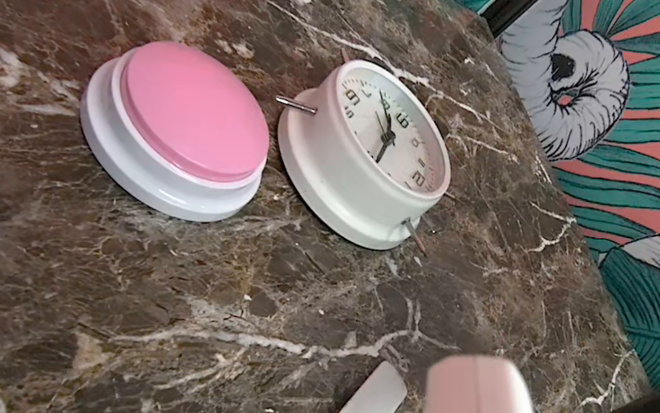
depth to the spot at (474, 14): 29.4 inches
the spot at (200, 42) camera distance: 14.9 inches
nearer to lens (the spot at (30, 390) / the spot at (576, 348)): the spot at (30, 390)
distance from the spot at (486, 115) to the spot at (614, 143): 8.9 inches
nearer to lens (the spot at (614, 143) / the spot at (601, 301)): the spot at (601, 301)
